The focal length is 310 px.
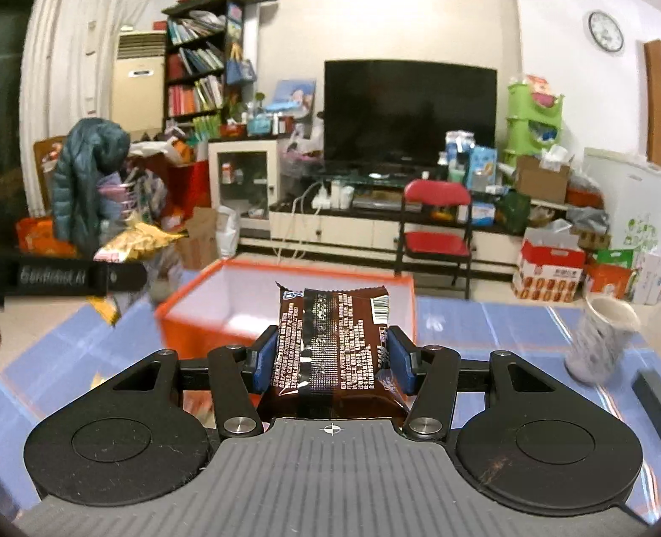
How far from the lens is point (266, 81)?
203.8 cm

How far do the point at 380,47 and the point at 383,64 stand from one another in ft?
1.333

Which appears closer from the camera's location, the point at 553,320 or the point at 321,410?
the point at 321,410

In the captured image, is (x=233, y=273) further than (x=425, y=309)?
No

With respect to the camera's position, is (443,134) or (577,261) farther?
(443,134)

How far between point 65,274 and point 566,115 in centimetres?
242.0

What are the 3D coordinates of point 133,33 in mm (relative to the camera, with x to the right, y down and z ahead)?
(-1525, -1778, 1545)

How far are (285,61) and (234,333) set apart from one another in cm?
230.2

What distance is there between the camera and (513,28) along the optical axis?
143.7 centimetres

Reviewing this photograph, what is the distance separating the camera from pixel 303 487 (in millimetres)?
43

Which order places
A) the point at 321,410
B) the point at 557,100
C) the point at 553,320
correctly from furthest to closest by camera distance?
the point at 557,100 > the point at 553,320 > the point at 321,410

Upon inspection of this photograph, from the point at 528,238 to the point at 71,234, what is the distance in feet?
7.411

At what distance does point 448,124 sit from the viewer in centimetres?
156.5

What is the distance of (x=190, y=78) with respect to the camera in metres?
1.866

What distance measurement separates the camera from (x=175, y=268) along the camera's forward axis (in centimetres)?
51.4

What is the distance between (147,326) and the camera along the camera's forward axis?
0.471 m

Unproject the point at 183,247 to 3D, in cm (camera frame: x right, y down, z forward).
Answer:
(-77.4, -10.5, 153.9)

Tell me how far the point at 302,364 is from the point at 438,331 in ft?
1.375

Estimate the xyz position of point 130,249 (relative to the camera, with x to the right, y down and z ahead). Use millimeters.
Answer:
(-139, -13, 188)

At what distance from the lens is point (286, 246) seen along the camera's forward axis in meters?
1.748

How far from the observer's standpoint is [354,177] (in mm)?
1668

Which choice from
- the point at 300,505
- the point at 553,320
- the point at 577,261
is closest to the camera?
the point at 300,505

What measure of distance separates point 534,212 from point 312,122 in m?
1.533
